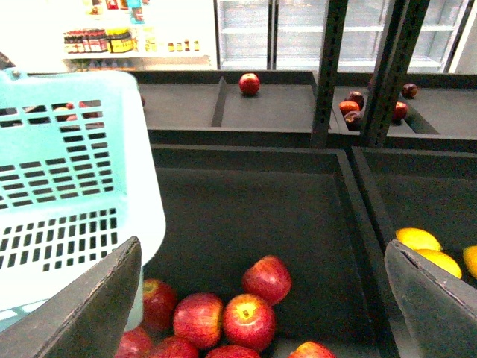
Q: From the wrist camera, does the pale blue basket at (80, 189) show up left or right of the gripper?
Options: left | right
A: left
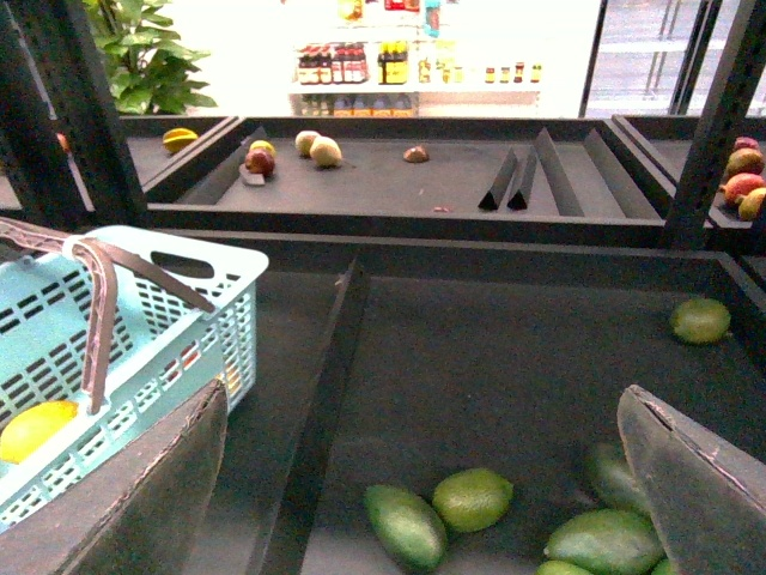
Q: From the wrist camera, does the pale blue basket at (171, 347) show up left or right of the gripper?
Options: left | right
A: left
